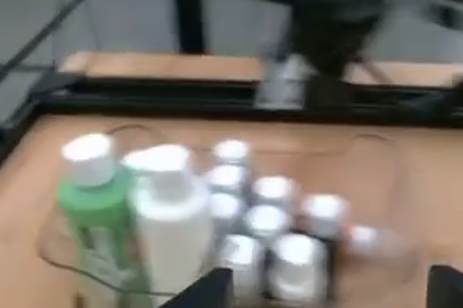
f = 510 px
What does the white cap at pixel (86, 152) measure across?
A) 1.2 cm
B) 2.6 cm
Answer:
B
